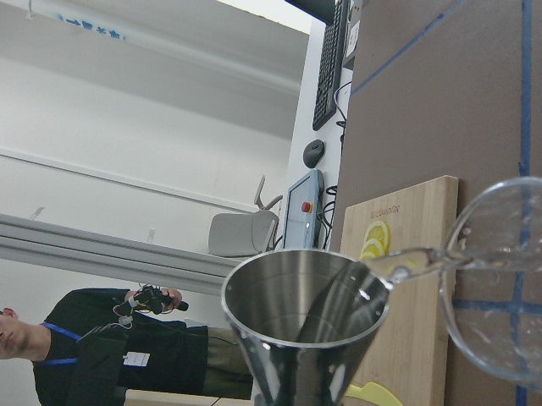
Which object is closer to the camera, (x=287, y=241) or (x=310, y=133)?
(x=287, y=241)

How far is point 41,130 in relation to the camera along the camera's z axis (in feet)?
7.87

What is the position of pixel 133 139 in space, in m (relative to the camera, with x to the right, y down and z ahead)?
(-0.891, -0.423, 2.546)

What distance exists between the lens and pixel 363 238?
0.57 meters

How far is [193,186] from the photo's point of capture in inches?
102.55

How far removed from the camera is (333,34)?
4.149 ft

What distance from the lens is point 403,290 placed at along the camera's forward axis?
46.2 cm

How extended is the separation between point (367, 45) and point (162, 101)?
212.3 centimetres

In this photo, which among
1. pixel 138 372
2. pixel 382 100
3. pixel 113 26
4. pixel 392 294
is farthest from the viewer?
pixel 113 26

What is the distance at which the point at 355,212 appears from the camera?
62.0 centimetres

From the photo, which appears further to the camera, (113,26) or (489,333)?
(113,26)

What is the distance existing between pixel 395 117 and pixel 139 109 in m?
2.31

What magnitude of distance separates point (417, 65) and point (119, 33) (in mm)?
2189

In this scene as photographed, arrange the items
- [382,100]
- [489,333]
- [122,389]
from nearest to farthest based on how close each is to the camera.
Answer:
[489,333], [382,100], [122,389]

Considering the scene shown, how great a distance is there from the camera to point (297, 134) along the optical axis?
1.44 meters

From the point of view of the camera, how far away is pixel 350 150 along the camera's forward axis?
73.3cm

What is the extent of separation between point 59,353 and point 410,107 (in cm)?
164.1

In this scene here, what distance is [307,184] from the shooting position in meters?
1.13

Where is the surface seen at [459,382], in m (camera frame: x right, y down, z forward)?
(0.181, 0.171, 0.378)

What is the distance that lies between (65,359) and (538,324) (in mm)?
1725

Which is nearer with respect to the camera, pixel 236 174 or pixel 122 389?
pixel 122 389

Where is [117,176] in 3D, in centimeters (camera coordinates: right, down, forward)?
(-96.3, -18.1, 246.6)

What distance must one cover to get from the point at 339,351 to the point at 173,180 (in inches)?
99.14
